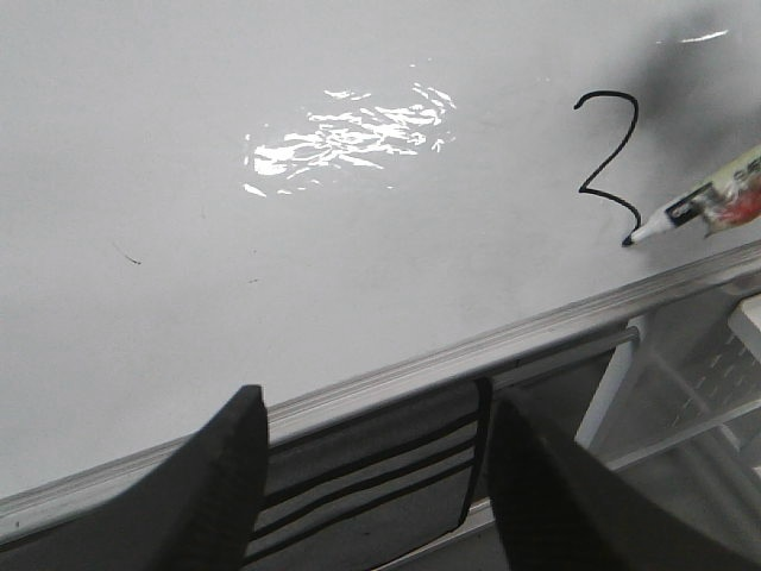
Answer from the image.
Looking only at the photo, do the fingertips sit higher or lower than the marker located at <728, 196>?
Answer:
lower
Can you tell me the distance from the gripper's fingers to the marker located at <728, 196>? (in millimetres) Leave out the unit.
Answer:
262
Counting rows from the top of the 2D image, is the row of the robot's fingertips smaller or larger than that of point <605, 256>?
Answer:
larger
